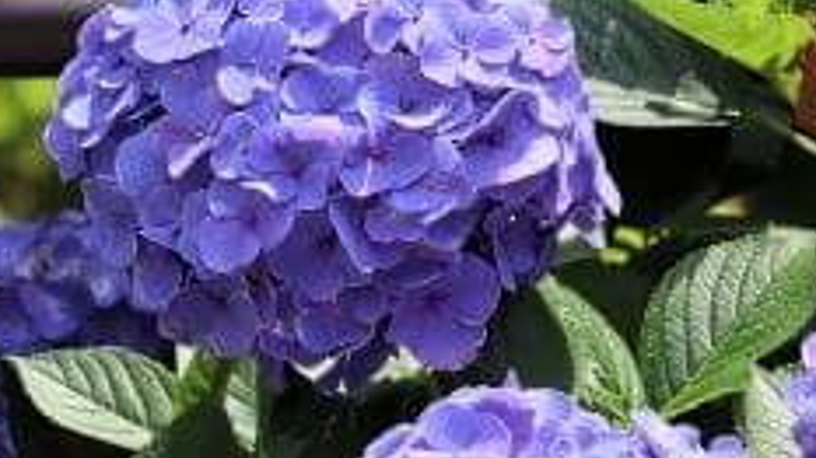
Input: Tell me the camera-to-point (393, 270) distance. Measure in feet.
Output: 5.8
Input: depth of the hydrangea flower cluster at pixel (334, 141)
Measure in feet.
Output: 5.7
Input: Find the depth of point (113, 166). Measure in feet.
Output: 5.9
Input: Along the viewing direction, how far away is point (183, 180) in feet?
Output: 5.8
